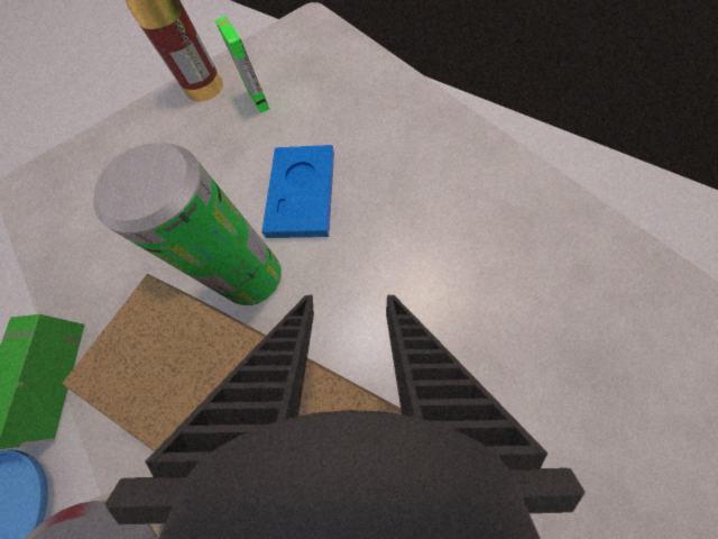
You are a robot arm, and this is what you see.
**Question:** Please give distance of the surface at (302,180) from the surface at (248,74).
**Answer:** 121 millimetres.

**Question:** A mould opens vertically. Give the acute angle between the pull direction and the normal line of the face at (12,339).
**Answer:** 0 deg.

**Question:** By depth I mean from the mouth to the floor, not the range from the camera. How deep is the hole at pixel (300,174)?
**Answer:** 5 millimetres.

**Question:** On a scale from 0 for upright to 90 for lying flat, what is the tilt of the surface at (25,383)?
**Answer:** 0 deg.

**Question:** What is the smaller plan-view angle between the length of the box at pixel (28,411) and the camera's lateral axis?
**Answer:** 85 deg.

